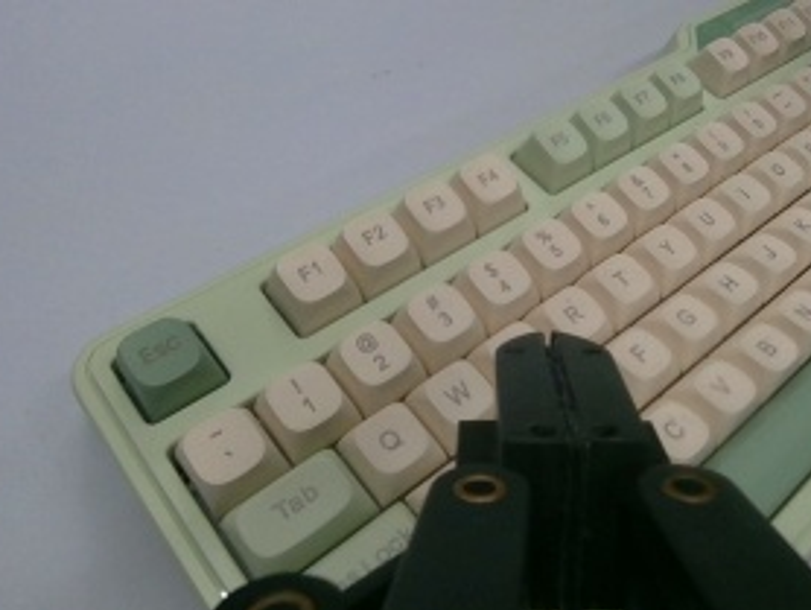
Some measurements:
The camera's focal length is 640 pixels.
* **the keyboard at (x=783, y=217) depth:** 191 mm
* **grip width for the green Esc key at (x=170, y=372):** 19 mm
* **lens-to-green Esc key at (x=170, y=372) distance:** 135 mm
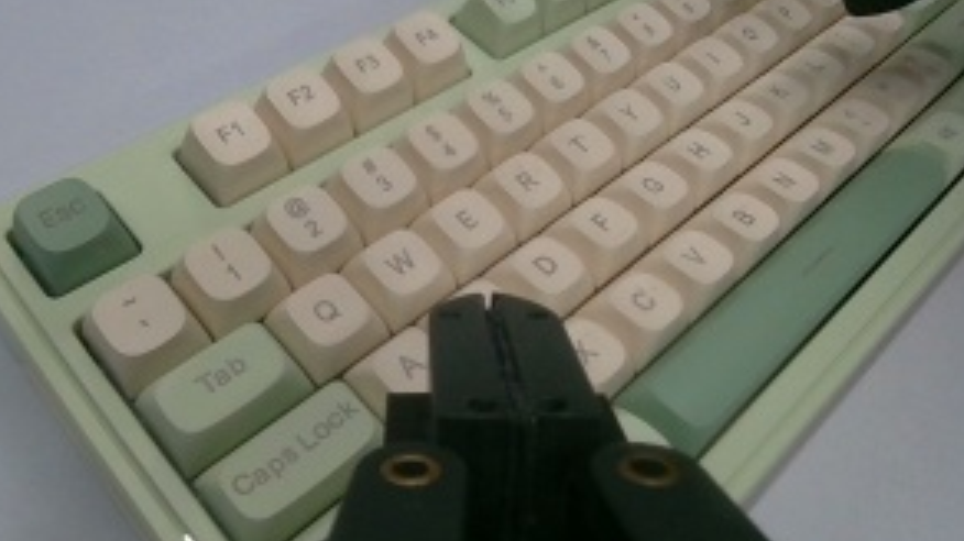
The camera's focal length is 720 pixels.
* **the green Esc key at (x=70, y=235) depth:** 135 mm
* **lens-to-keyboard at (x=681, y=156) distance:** 172 mm
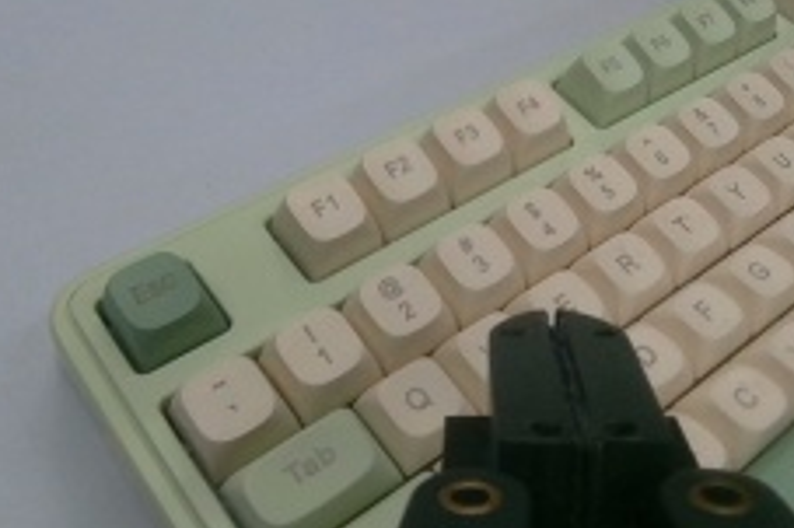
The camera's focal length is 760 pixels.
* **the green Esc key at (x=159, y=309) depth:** 141 mm
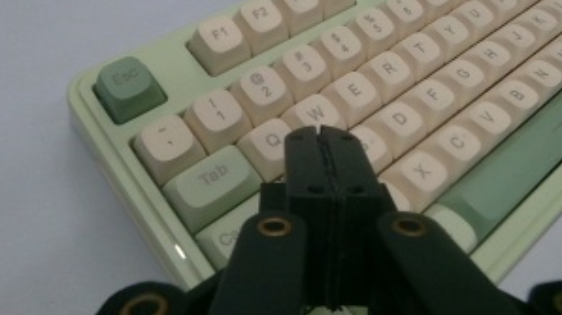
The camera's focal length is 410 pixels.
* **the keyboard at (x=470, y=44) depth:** 175 mm
